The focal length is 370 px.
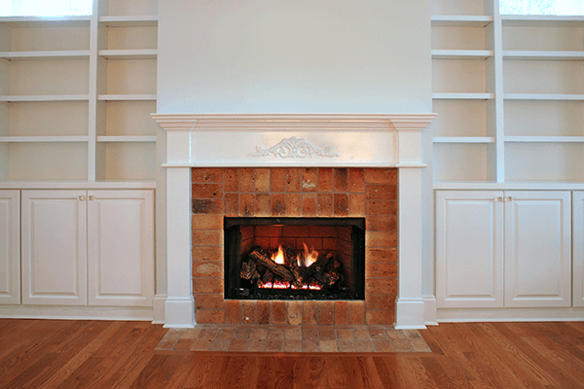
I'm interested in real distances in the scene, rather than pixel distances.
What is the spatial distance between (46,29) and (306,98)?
2103mm

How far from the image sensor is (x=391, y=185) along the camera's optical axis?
7.72 feet

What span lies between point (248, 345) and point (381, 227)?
108 centimetres

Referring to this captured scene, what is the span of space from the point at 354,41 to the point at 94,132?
1.90m

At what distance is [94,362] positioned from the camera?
1.91m

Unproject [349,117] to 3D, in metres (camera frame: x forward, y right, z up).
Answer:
(2.26, 0.36, 0.48)

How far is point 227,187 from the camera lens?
7.77 ft

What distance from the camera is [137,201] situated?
7.99 ft

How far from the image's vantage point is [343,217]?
2.36 meters

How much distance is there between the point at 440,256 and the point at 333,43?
1561 millimetres

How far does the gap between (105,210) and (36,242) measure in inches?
20.6

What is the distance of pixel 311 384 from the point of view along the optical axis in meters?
1.70

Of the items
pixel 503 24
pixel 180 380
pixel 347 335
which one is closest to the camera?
pixel 180 380

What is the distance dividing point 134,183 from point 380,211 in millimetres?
1620

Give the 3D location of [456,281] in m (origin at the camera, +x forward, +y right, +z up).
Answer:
(2.41, 1.09, -0.57)

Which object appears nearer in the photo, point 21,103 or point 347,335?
point 347,335

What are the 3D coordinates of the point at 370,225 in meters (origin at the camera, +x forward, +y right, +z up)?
(2.36, 0.51, -0.20)

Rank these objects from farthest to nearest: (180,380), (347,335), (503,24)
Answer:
(503,24) → (347,335) → (180,380)

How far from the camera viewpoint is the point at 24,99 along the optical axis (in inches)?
103

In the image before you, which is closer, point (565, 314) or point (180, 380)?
point (180, 380)

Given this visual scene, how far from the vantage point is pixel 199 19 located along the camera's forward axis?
2.38 metres

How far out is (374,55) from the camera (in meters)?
2.38

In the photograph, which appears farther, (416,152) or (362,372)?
(416,152)
